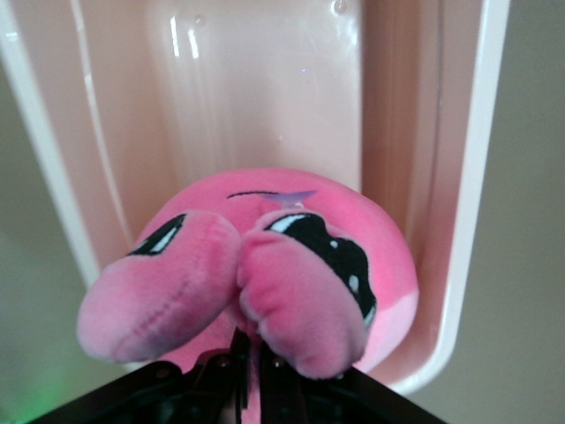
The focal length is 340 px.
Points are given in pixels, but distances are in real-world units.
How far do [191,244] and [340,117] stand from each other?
0.224 m

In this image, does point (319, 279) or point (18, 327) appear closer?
point (319, 279)

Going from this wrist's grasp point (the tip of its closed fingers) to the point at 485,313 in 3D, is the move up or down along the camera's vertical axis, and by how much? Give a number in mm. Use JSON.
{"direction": "down", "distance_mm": 53}

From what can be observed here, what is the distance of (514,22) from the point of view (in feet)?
0.879

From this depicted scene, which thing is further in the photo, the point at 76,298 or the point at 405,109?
the point at 76,298

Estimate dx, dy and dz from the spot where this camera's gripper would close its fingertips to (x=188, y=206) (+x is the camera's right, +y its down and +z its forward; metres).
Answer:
(-0.035, -0.063, 0.001)

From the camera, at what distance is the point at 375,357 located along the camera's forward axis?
0.169m

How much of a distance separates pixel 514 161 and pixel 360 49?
6.89 inches

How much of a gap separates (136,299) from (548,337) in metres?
0.469

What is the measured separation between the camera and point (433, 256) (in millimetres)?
228

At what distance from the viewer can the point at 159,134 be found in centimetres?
30.1

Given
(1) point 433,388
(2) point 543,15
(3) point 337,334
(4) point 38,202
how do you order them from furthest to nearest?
(1) point 433,388 > (4) point 38,202 > (2) point 543,15 > (3) point 337,334

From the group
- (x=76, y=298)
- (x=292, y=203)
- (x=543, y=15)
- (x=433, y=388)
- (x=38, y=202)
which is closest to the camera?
(x=292, y=203)

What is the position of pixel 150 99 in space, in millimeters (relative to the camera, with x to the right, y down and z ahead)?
(-114, -97, 290)

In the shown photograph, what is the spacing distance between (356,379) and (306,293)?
3.1 cm

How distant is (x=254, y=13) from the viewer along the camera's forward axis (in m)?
0.274

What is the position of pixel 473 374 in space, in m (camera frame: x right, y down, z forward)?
(0.236, 0.201, 0.422)

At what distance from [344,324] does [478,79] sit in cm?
14.0

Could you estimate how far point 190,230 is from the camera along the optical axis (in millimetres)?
120

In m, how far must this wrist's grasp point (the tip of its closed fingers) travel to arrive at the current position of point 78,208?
0.128

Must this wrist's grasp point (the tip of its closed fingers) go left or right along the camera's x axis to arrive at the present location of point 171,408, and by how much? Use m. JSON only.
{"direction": "left", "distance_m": 0.024}

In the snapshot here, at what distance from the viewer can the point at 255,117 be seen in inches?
12.04

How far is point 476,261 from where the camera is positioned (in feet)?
1.169

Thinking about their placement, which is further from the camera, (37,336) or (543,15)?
(37,336)

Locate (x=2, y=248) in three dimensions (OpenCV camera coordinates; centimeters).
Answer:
(-32.1, 4.0, 38.4)

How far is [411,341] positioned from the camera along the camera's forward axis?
246 mm

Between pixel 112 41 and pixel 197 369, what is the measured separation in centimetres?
23.5
